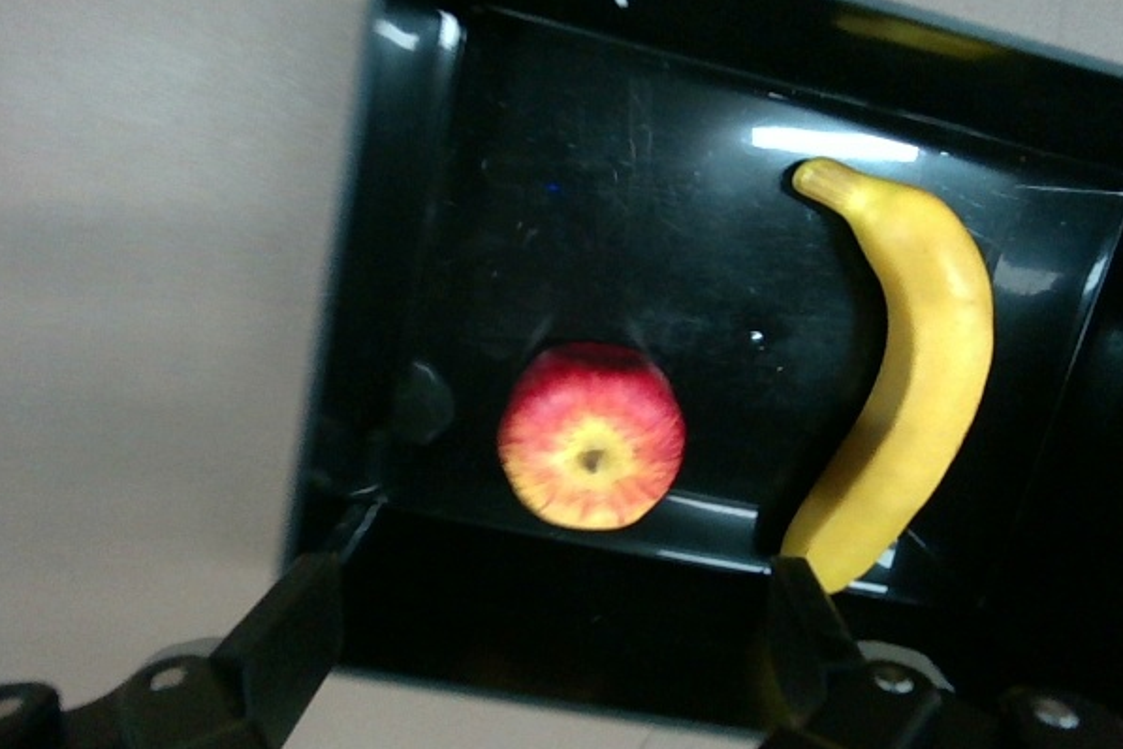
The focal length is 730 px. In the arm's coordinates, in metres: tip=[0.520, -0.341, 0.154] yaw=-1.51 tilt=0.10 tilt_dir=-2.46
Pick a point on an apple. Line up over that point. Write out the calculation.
Apple: pixel (591, 430)
Where the gripper would land: (555, 446)
Error right in the image ≈ 0.013 m
Error up in the image ≈ 0.005 m
Image right, in the arm's axes = (cos(yaw), sin(yaw)) = (cos(-1.51), sin(-1.51)) = (0.061, -0.998)
Image up, in the arm's axes = (-sin(yaw), cos(yaw)) = (0.998, 0.061)
Move = error right × image right + error up × image up = 0.013 × (0.061, -0.998) + 0.005 × (0.998, 0.061) = (0.006, -0.013) m
Target = tip + move = (0.520, -0.341) + (0.006, -0.013) = (0.526, -0.354) m
Distance to move = √(0.006² + (-0.013)²) = 0.014 m
Lined up to begin with (within 0.02 m)? 0.014 < 0.02, so yes
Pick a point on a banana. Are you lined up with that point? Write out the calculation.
Banana: pixel (898, 452)
Where the gripper would land: (555, 446)
Error right in the image ≈ 0.138 m
Error up in the image ≈ -0.016 m
Image right, in the arm's axes = (cos(yaw), sin(yaw)) = (cos(-1.51), sin(-1.51)) = (0.061, -0.998)
Image up, in the arm's axes = (-sin(yaw), cos(yaw)) = (0.998, 0.061)
Move = error right × image right + error up × image up = 0.138 × (0.061, -0.998) + (-0.016) × (0.998, 0.061) = (-0.008, -0.139) m
Target = tip + move = (0.520, -0.341) + (-0.008, -0.139) = (0.512, -0.480) m
Distance to move = √((-0.008)² + (-0.139)²) = 0.139 m
Lined up (within 0.02 m)? 0.139 ≥ 0.02, so no
